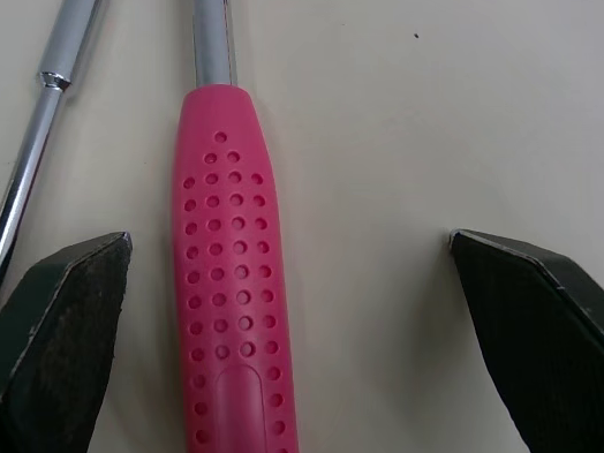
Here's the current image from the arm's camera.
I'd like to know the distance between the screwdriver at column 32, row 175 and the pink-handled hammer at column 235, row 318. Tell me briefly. approx 54 millimeters
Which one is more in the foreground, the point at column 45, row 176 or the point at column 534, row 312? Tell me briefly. Should be the point at column 534, row 312.
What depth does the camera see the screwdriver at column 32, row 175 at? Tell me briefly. About 93 millimeters from the camera.
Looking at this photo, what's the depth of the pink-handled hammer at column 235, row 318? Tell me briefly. Close to 80 millimeters.
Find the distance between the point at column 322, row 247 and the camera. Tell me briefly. The camera is 99 millimeters from the point at column 322, row 247.
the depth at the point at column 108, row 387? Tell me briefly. It's roughly 88 millimeters from the lens.
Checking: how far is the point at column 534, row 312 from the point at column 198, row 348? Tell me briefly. 56 millimeters
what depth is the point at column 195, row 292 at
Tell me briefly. It's about 82 millimeters away.
